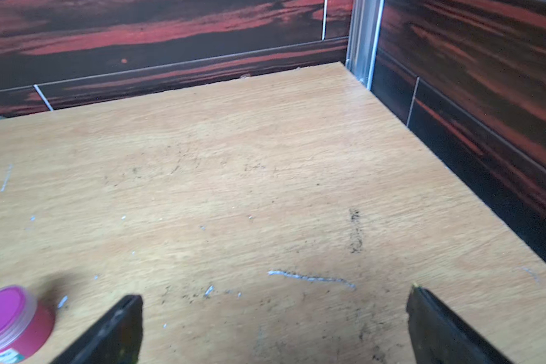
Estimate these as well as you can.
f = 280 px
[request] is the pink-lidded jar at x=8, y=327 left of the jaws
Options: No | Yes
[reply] Yes
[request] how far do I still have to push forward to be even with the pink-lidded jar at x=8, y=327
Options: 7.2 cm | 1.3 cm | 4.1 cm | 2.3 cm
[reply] 4.1 cm
